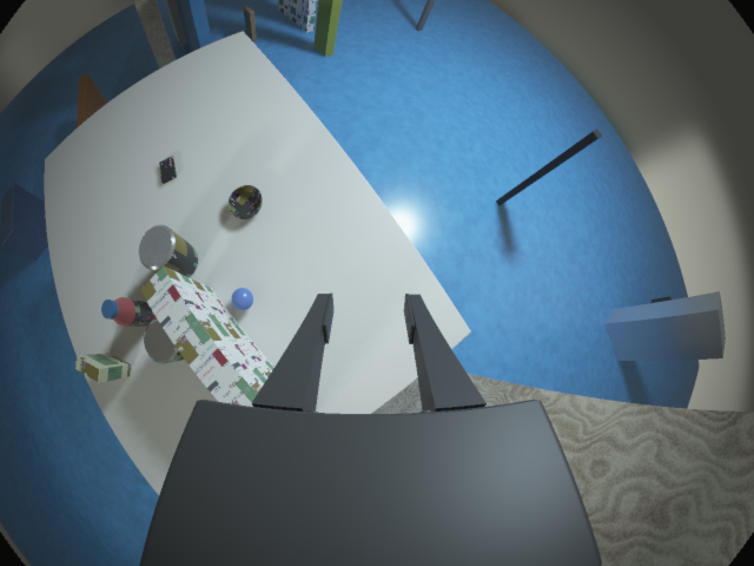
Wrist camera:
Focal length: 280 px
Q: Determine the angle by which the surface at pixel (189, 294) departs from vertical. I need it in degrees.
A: 0°
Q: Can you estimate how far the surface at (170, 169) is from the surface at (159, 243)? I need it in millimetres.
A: 238 mm
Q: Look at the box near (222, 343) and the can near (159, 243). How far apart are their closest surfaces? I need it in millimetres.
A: 44 mm
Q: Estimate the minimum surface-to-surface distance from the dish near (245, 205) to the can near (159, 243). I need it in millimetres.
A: 97 mm
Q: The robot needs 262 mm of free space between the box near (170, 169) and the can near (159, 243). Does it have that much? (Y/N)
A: N
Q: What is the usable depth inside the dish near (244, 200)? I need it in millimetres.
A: 20 mm
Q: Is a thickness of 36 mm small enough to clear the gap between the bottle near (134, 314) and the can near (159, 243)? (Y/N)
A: Y
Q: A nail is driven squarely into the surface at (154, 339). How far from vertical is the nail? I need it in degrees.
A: 0°
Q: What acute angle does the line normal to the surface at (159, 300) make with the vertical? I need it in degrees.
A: 0°
